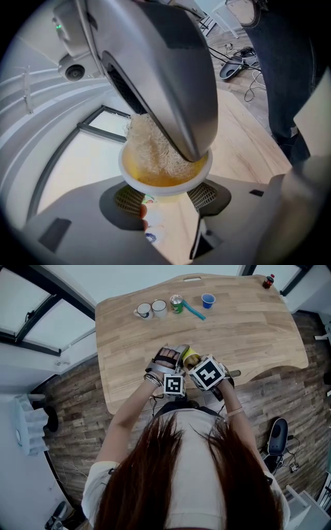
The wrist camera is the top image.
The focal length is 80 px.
Question: Which of these is closer to the viewer: point <153, 201> or point <116, 108>? Answer in a sentence.
Answer: Point <153, 201> is closer.

Question: Looking at this photo, what's the depth of point <217, 157>? No need to be exact. Tell me briefly.
Answer: Approximately 7 inches.

Question: How far is point <113, 134> beyond point <100, 147> as seen from the camera? No need to be exact. Answer in a sentence.
Answer: It's 9 inches deeper.

Question: How much distance separates the camera from point <229, 140>? No need to be exact. Tell me briefly.
Answer: About 6 inches.

Question: Work out how far point <153, 201> is from point <217, 157>. No need to be exact. Tell me briefly.
Answer: Approximately 12 inches.

Question: Please report the distance between the lens and point <229, 147>. No need to be exact. Answer in a sentence.
Answer: The camera is 6 inches from point <229, 147>.

